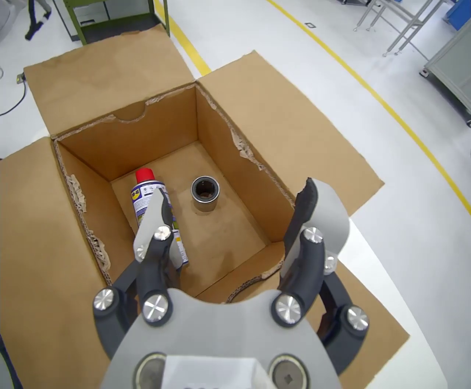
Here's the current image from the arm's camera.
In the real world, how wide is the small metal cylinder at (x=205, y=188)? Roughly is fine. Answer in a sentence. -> To fit around the small metal cylinder at (x=205, y=188), the fingers should spread 5 centimeters.
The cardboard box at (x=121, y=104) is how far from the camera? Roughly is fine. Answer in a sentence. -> In this image, the depth of the cardboard box at (x=121, y=104) is roughly 26 centimeters.
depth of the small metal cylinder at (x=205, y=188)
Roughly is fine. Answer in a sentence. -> The camera sees the small metal cylinder at (x=205, y=188) at a depth of 36 centimeters.
